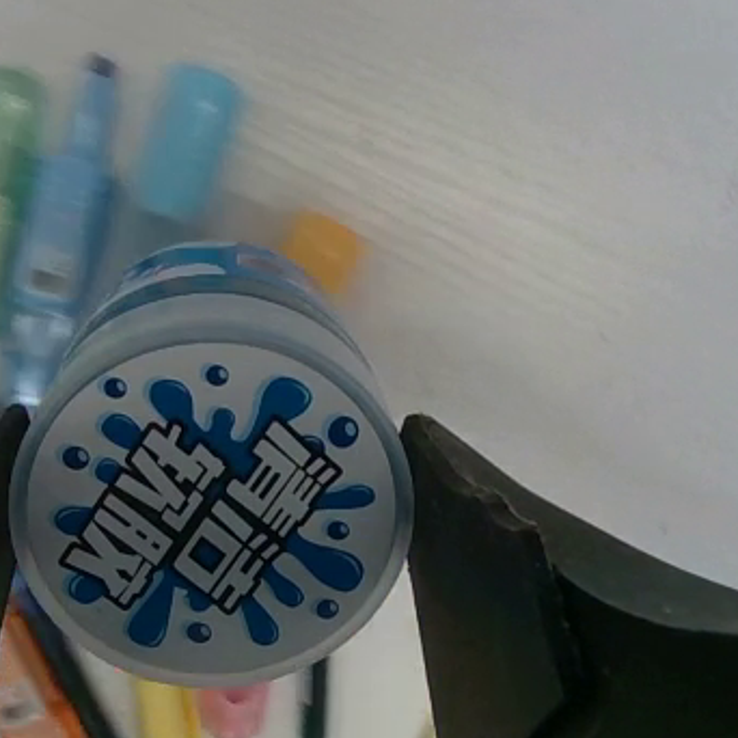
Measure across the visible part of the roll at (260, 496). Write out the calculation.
Actual span ≈ 6.1 cm
Endpoints: (54, 384), (397, 571)
Span in pixels = √((397 − 54)² + (571 − 384)²) = 391 px
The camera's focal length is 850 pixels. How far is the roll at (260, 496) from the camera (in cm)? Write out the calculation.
Distance from the camera = focal length × actual span / span in pixels = 850 × 6.1 / 391 = 13.3 cm
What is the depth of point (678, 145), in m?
0.258
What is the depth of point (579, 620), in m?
0.068
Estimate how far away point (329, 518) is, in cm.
13.1
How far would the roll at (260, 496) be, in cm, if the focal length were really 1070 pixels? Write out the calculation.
Distance from the camera = focal length × actual span / span in pixels = 1070 × 6.1 / 391 = 16.7 cm
